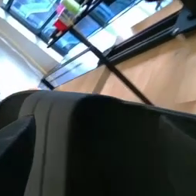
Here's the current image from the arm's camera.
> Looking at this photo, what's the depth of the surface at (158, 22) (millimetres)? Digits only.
640
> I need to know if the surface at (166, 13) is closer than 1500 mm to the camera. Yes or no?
yes
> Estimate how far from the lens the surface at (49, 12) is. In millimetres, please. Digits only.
4016
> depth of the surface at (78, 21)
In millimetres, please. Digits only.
2351
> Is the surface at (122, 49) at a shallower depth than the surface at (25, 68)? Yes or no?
yes
